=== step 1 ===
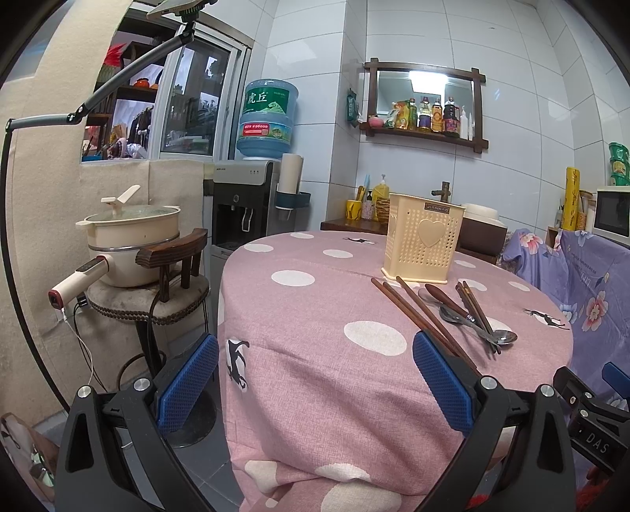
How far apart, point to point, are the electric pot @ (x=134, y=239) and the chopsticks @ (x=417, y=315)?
Approximately 56.8 centimetres.
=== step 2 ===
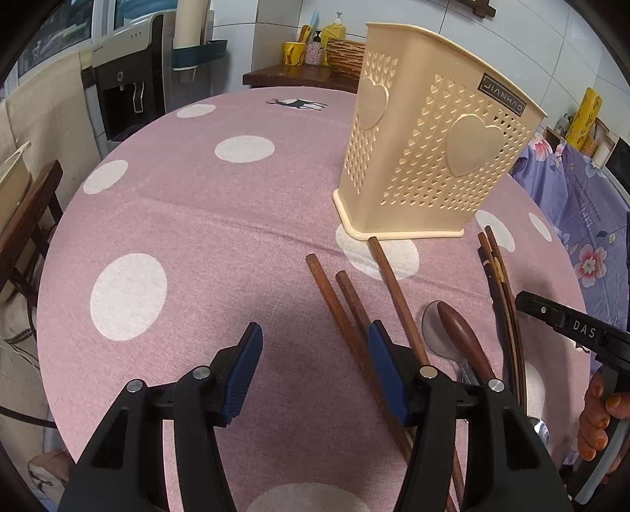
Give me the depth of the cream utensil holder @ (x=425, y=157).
Approximately 12.9 centimetres.
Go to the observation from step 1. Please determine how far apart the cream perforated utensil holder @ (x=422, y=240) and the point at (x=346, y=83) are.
Approximately 108.7 centimetres.
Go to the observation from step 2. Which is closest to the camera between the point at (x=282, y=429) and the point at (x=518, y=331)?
The point at (x=282, y=429).
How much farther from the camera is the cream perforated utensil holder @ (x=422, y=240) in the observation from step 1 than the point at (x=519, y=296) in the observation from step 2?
24.3 centimetres.
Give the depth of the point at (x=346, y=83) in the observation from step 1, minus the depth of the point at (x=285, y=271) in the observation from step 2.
84.2 centimetres.
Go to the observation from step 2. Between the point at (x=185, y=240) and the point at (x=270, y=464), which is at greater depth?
The point at (x=185, y=240).
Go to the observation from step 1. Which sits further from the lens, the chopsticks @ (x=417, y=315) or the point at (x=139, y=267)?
The point at (x=139, y=267).
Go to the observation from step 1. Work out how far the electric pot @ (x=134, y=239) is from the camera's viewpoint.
Approximately 42.7 centimetres.
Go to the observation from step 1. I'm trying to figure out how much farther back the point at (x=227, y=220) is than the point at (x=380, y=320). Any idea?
Approximately 79.4 centimetres.
